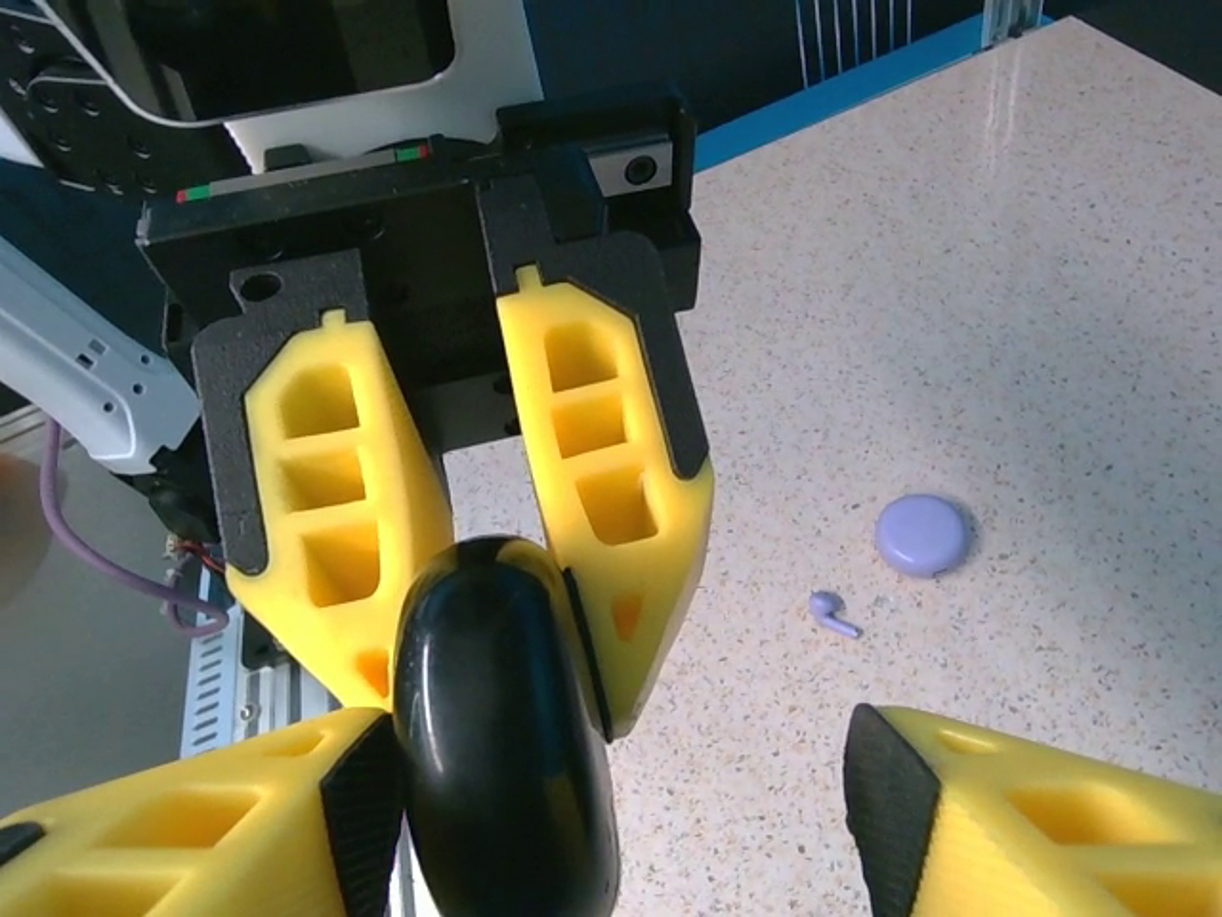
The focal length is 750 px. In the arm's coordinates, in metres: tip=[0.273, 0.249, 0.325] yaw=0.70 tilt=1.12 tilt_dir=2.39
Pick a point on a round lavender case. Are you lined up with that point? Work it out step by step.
Round lavender case: at (925, 533)
Spot straight below the gripper: (624, 743)
Gap right in the picture: about 0.098 m
Gap up in the picture: about 0.191 m
Picture right, in the arm's axes = (cos(yaw), sin(yaw)) = (cos(0.70), sin(0.70)) = (0.765, 0.644)
Picture up, in the arm's axes = (-sin(yaw), cos(yaw)) = (-0.644, 0.765)
Move = gap right * picture right + gap up * picture up = 0.098 * (0.765, 0.644) + 0.191 * (-0.644, 0.765) = (-0.048, 0.209) m
Target = tip + move = (0.273, 0.249) + (-0.048, 0.209) = (0.225, 0.458) m
Length of the move = sqrt((-0.048)^2 + 0.209^2) = 0.214 m
Lined up (within 0.02 m)? 0.214 >= 0.02, so no
